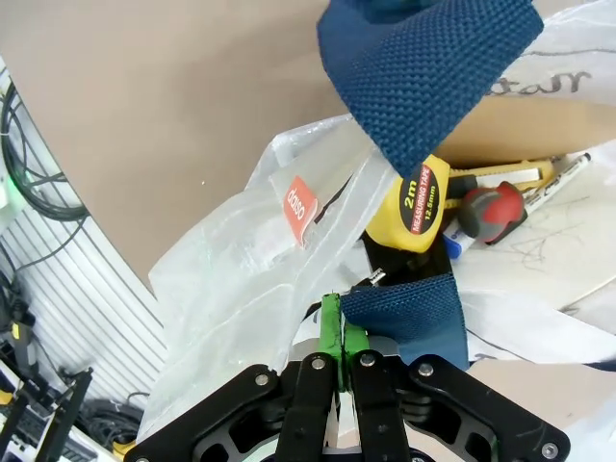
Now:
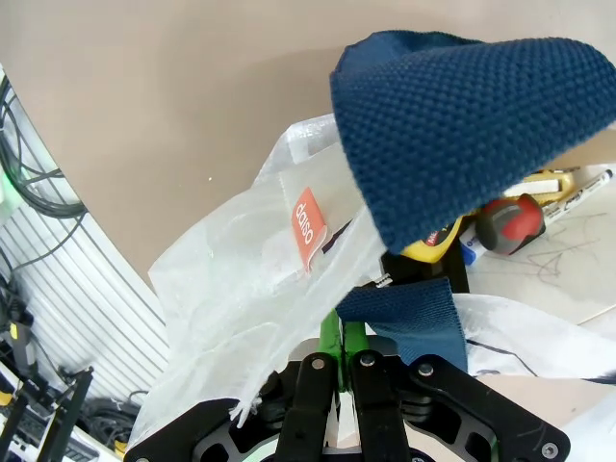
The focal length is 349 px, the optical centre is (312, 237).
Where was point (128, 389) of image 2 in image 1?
[127, 390]
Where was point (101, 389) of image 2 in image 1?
[100, 390]
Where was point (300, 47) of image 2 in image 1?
[286, 56]
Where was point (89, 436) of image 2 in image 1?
[87, 437]
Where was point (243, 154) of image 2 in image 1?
[232, 157]
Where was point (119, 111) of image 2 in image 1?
[118, 116]
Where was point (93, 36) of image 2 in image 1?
[94, 46]
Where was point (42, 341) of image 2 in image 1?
[43, 341]
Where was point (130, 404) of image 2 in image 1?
[128, 406]
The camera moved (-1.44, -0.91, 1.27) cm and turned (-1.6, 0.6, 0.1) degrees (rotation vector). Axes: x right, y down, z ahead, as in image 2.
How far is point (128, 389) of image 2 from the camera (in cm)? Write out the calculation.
Match in image 1: (127, 390)
Lens distortion: too large to triangulate
Depth ≈ 63.8 cm
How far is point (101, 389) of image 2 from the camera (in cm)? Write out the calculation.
Match in image 1: (100, 390)
Lens distortion: too large to triangulate
Depth ≈ 63.1 cm
